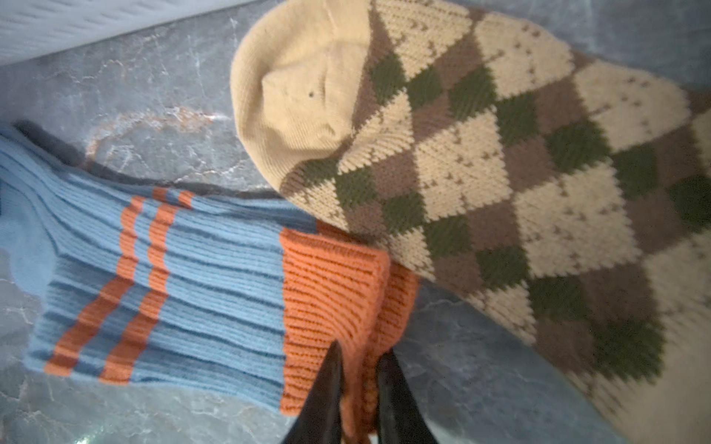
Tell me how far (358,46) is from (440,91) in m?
0.032

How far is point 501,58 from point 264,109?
81 mm

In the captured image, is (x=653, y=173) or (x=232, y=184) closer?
(x=653, y=173)

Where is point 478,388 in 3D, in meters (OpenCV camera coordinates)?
(0.043, 0.056, 0.087)

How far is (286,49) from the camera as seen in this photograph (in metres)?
0.091

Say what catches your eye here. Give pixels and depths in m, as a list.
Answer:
- tan argyle sock [501, 172]: 0.075 m

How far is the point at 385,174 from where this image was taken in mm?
83

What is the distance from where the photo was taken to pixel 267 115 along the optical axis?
95 mm

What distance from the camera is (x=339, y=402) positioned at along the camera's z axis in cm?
7.7

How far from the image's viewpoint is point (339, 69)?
86 millimetres

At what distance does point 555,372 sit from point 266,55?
0.460ft

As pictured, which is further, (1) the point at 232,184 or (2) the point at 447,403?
(1) the point at 232,184

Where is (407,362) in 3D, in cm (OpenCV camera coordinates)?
(1.9, 5.2, 9.4)

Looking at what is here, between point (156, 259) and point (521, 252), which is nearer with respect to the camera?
point (521, 252)

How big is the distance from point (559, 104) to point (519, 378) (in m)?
0.081

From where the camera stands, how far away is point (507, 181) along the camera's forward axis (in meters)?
0.075

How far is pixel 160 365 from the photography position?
117mm

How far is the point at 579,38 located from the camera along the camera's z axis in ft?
0.233
